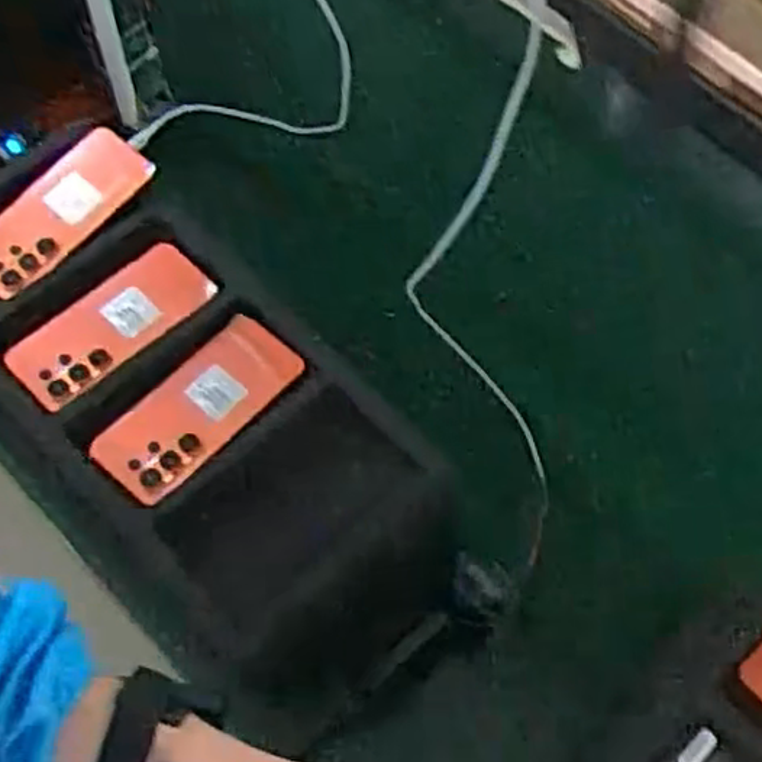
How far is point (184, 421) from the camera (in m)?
0.772
